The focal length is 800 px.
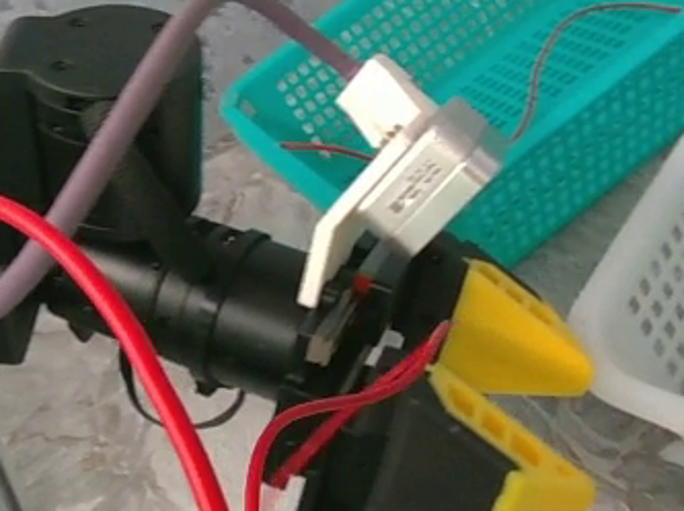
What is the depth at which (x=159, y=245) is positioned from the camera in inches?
10.42

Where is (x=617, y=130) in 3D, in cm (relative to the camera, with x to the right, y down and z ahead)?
(15.5, -7.1, 47.8)

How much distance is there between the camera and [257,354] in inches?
10.74

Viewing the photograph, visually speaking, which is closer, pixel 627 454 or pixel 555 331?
pixel 555 331

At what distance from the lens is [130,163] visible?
238mm

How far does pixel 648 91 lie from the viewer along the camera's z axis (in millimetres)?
468

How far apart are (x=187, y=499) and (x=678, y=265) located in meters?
0.310

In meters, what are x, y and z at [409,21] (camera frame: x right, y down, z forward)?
(0.052, -0.185, 0.642)

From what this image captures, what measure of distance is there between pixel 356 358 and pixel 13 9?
572mm

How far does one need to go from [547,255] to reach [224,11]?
46.0 cm

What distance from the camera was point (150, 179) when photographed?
248 mm

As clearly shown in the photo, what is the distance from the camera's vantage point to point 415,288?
0.319m

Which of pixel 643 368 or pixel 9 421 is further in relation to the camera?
pixel 9 421

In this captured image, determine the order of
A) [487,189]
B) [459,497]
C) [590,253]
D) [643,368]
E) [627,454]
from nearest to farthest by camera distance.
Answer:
[459,497], [643,368], [627,454], [487,189], [590,253]

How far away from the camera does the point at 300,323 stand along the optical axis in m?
0.271

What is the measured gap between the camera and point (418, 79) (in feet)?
2.167

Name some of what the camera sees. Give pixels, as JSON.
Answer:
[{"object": "red cable", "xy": [192, 444]}]

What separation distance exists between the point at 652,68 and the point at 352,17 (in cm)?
24.4
